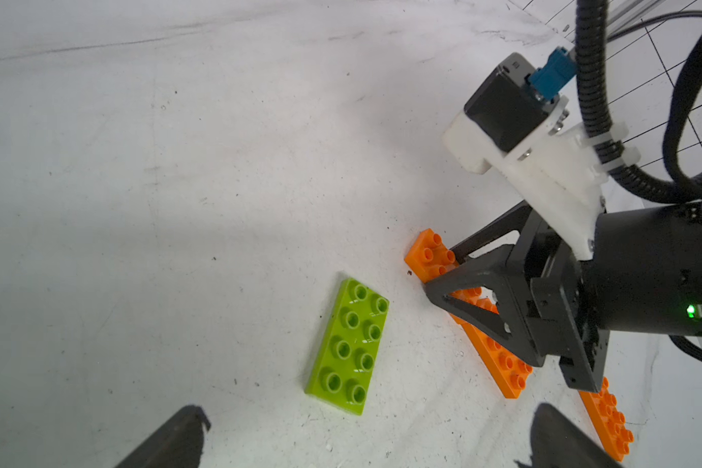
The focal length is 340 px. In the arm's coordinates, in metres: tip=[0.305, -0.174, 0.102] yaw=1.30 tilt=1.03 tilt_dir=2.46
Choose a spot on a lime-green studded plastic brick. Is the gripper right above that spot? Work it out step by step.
Lime-green studded plastic brick: at (355, 330)
Spot straight below the gripper: (249, 407)
Error right in the image: about 0.052 m
Error up in the image: about 0.036 m
Image right, in the arm's axes = (cos(yaw), sin(yaw)) = (cos(1.30), sin(1.30)) = (0.267, 0.964)
Image up, in the arm's axes = (-sin(yaw), cos(yaw)) = (-0.964, 0.267)
Move = error right * image right + error up * image up = 0.052 * (0.267, 0.964) + 0.036 * (-0.964, 0.267) = (-0.021, 0.060) m
Target = tip + move = (0.305, -0.174) + (-0.021, 0.060) = (0.284, -0.114) m
Distance to move = sqrt((-0.021)^2 + 0.060^2) = 0.064 m
Lined up (within 0.02 m)? 0.064 >= 0.02, so no
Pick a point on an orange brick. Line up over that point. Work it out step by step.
Orange brick: at (616, 435)
Spot straight below the gripper: (249, 407)
Error right in the image: about 0.329 m
Error up in the image: about -0.027 m
Image right, in the arm's axes = (cos(yaw), sin(yaw)) = (cos(1.30), sin(1.30)) = (0.267, 0.964)
Image up, in the arm's axes = (-sin(yaw), cos(yaw)) = (-0.964, 0.267)
Move = error right * image right + error up * image up = 0.329 * (0.267, 0.964) + (-0.027) * (-0.964, 0.267) = (0.114, 0.310) m
Target = tip + move = (0.305, -0.174) + (0.114, 0.310) = (0.419, 0.136) m
Distance to move = sqrt(0.114^2 + 0.310^2) = 0.330 m
Already lined up (within 0.02 m)? 0.330 >= 0.02, so no
